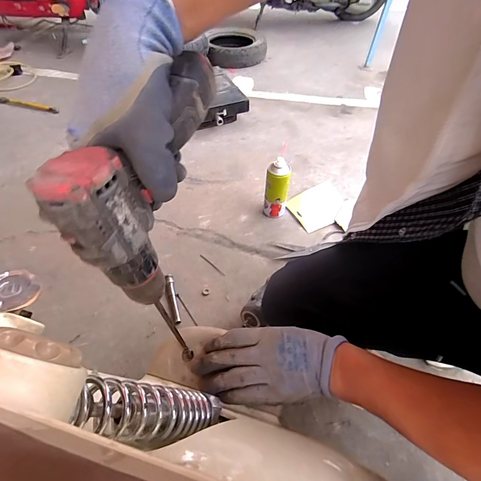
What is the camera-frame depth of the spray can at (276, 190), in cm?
89.4
